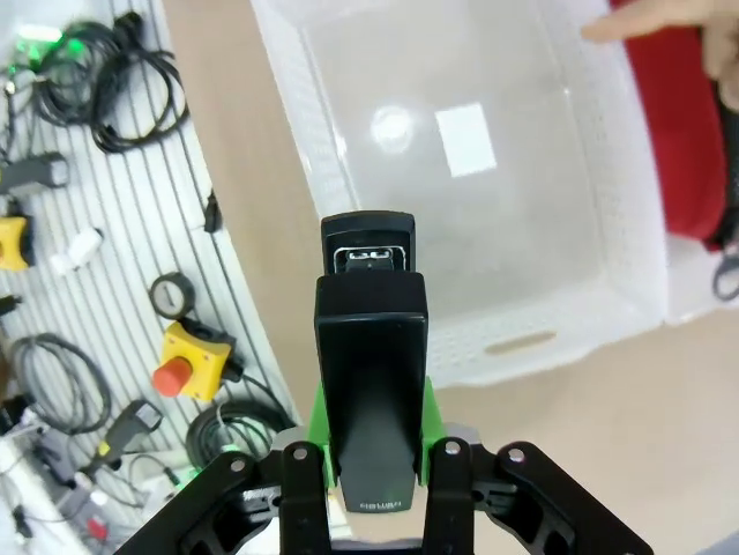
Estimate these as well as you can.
Tell me the distance from the viewpoint to point [454, 497]. In centimetres, please. Number only. Answer: 8.5
farther from camera: point [682, 160] or point [143, 445]? Answer: point [143, 445]
Depth check: which is nearer the camera, point [631, 132] or point [133, 115]? Answer: point [631, 132]
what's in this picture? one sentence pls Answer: A gripper with green fingertips holds a black stapler over a table with a translucent plastic bin, next to a ridged white surface covered in cables and yellow boxes, while a hand reaches in near something red at the top right.
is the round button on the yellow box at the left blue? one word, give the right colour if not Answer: Red
Need to know the nearer one: point [389, 495] or the black stapler near [371, 359]. Answer: black stapler near [371, 359]
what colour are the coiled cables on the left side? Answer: Mostly black
